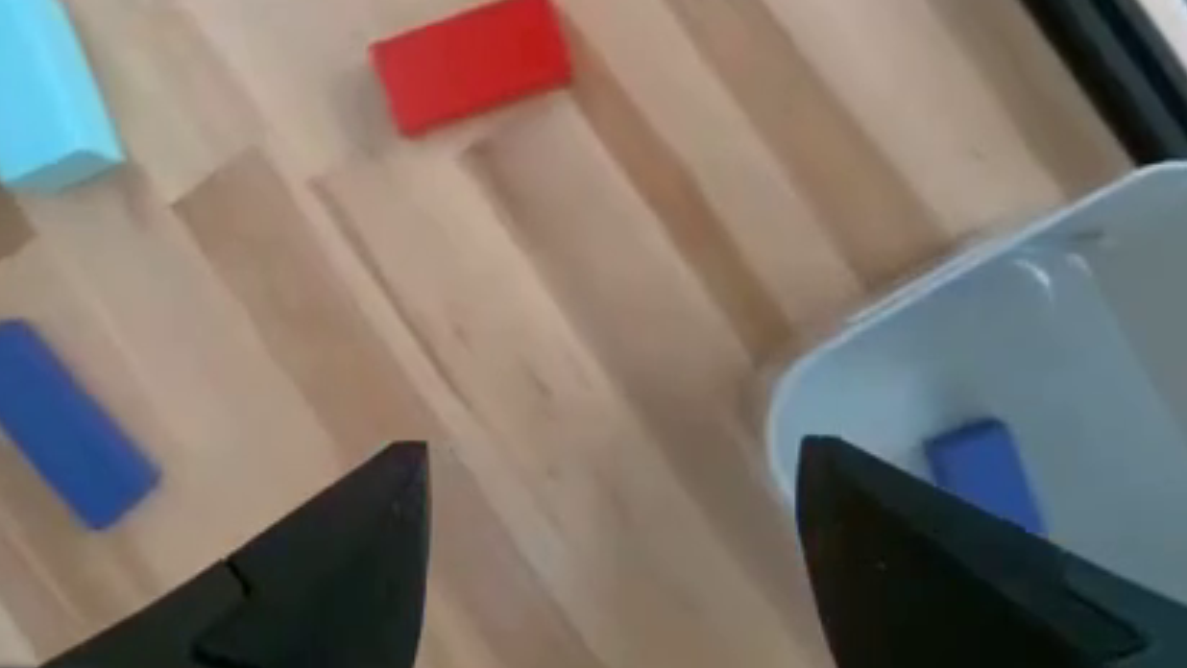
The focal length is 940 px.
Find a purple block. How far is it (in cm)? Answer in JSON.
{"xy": [59, 421], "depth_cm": 31.3}
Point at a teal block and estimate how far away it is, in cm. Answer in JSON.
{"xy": [30, 79], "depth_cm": 29.4}
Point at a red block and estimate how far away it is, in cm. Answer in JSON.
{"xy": [471, 56], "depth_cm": 30.5}
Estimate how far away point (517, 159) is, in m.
0.322
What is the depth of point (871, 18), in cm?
31.7
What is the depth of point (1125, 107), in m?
0.306
